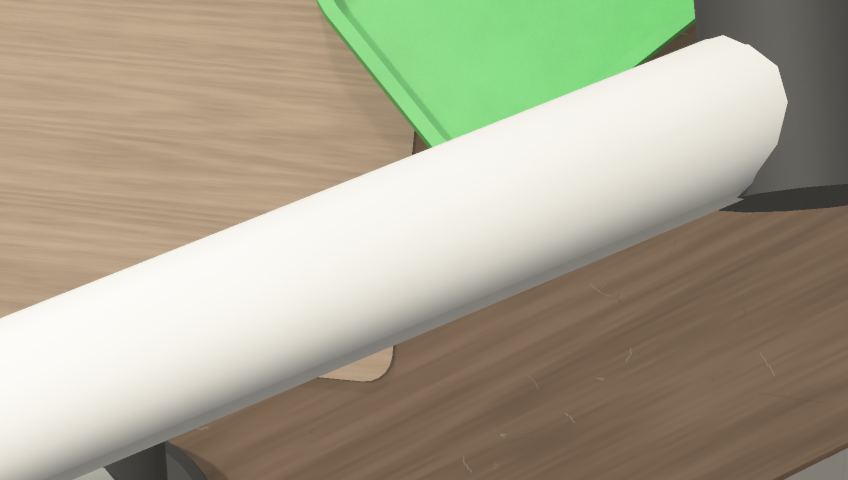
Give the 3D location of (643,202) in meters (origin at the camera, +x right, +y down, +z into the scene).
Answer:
(0.062, -0.011, 1.018)

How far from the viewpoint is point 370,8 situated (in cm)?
140.6

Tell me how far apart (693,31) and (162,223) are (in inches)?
8.63

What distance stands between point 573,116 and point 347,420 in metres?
0.398

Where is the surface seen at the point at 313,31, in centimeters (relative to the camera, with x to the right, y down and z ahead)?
(-4.3, -8.1, 140.8)

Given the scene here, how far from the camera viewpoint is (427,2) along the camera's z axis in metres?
1.407

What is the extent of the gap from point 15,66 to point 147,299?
460 millimetres

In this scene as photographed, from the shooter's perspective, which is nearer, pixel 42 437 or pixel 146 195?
pixel 42 437

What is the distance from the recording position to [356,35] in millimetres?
1392

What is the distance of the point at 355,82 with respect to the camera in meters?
1.406

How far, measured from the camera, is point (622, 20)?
1.406 metres

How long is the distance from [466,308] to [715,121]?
90mm

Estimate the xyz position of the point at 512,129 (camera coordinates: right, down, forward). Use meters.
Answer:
(0.025, -0.031, 1.015)

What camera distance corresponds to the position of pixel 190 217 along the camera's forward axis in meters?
1.401

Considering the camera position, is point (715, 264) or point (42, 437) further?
point (715, 264)

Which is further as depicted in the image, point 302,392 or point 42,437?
point 302,392

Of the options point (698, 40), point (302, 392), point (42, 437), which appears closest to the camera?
point (42, 437)

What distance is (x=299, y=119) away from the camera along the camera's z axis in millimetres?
1405

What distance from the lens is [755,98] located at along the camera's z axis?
3.382 ft

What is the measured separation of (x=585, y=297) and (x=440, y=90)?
98 millimetres

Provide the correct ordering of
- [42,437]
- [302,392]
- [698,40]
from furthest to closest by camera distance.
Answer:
1. [302,392]
2. [698,40]
3. [42,437]

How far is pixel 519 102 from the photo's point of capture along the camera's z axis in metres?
1.402

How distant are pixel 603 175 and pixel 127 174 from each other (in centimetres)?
42.6
